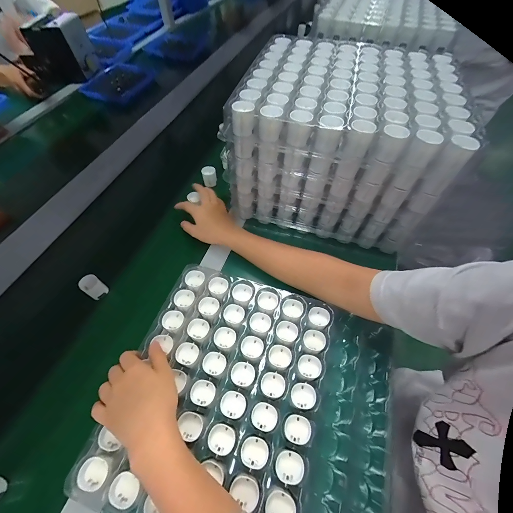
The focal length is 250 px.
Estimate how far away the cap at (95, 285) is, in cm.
42.6
